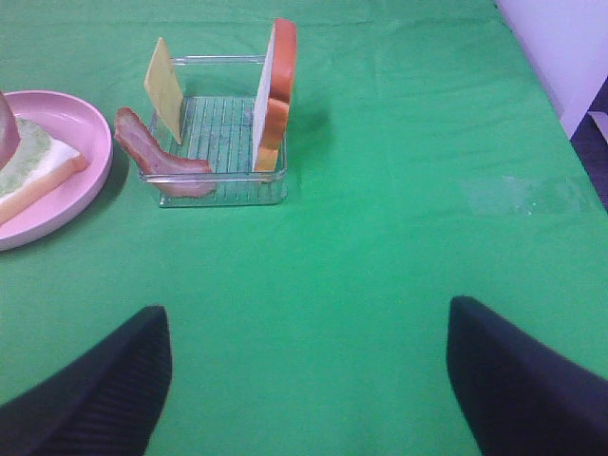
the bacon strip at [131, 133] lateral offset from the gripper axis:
14.4 cm left.
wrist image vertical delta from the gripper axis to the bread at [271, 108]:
0.8 cm up.
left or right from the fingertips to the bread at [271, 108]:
Left.
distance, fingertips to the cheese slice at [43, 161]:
43.5 cm.
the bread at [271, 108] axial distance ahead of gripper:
31.8 cm.
